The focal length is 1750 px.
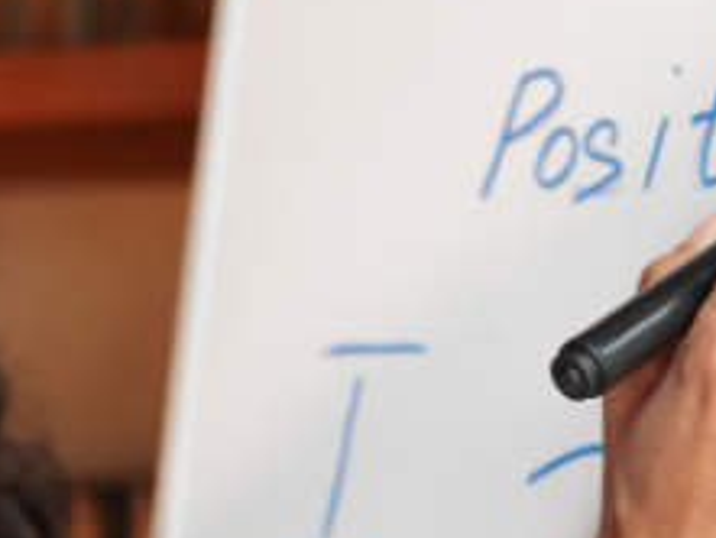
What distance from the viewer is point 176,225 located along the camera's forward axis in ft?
4.63

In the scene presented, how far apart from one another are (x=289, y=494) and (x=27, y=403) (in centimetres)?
61

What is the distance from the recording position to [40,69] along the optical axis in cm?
104

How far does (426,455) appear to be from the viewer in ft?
2.24

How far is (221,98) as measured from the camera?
78 centimetres

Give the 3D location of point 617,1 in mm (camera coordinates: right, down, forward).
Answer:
(95, -99, 659)

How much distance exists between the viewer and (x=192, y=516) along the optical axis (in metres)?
0.76

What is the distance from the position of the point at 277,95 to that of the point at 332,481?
0.56ft

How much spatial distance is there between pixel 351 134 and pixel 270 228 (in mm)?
56

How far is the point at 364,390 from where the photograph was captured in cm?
70

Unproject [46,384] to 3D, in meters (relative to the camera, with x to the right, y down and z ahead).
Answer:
(-0.25, 0.09, 1.40)

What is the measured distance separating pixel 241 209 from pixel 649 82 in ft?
0.65

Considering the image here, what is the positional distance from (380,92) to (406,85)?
13 mm

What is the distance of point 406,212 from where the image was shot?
701 mm

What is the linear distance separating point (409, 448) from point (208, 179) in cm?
16

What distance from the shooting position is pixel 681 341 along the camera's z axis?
0.58 metres

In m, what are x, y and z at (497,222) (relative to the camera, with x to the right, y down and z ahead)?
(0.05, -0.02, 0.68)

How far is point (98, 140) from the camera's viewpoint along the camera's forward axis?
4.02ft
